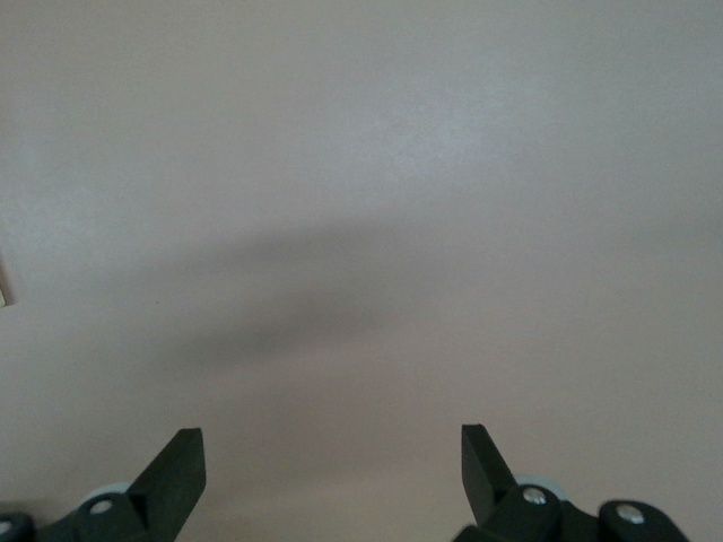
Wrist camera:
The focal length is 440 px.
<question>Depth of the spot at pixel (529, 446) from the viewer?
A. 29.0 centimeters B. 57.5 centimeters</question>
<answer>B.</answer>
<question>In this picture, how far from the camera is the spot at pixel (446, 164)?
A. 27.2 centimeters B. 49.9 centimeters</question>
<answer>B.</answer>
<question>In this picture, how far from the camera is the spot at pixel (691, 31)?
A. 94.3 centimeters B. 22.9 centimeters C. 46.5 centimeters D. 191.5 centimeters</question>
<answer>C.</answer>
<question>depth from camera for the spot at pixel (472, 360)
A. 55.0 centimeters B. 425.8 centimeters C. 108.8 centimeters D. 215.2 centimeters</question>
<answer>A.</answer>
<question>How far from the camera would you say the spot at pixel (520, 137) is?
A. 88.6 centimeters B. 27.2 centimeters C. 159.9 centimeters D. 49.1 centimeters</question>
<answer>D.</answer>
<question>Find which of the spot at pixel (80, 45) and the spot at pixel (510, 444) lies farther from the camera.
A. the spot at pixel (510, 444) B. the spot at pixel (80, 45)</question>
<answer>A.</answer>
